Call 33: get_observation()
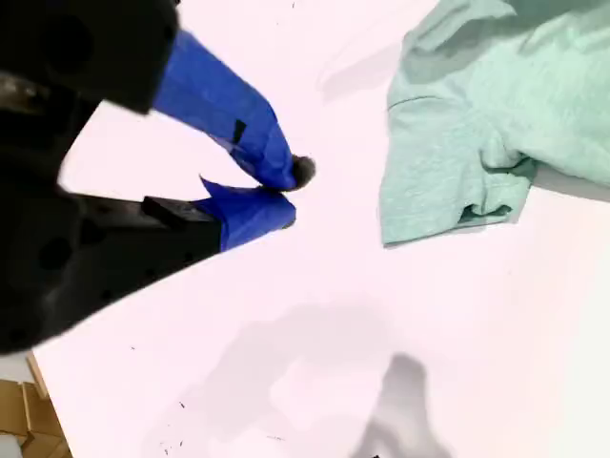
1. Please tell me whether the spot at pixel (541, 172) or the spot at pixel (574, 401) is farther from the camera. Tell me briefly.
The spot at pixel (541, 172), by depth.
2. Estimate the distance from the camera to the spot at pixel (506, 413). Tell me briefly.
Somewhere near 10.8 cm.
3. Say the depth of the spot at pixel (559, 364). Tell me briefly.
Roughly 10.5 cm.
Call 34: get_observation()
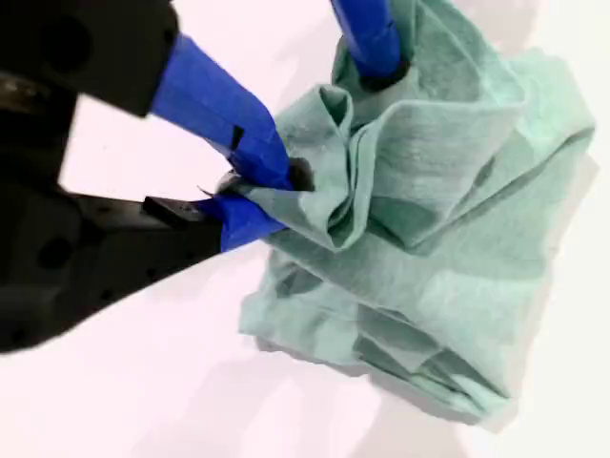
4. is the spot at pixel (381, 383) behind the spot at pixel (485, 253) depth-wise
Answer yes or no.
yes
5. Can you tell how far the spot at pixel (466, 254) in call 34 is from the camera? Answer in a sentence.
I'd estimate 12.5 cm.
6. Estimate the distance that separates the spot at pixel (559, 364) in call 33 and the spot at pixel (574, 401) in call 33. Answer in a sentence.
I get 1.0 cm.
